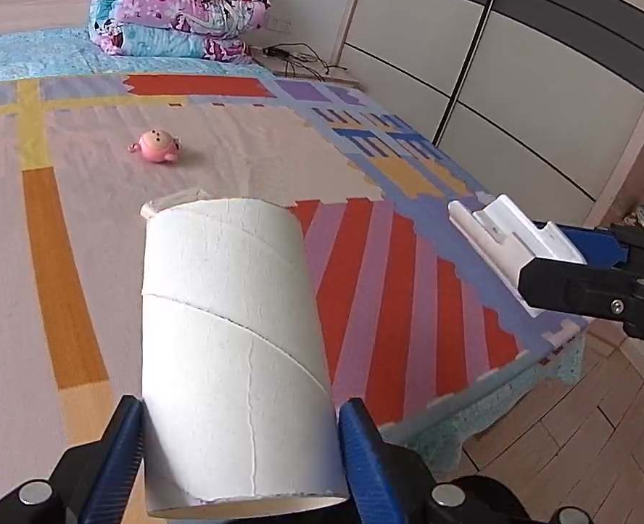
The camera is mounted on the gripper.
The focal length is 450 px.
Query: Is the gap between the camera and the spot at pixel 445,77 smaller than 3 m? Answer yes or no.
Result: Yes.
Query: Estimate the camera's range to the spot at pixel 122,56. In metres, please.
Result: 1.39 m.
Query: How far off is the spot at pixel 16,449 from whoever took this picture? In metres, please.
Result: 0.14 m.
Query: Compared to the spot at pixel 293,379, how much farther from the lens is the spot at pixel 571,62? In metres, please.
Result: 1.37 m.
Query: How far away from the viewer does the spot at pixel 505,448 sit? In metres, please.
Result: 1.19 m.
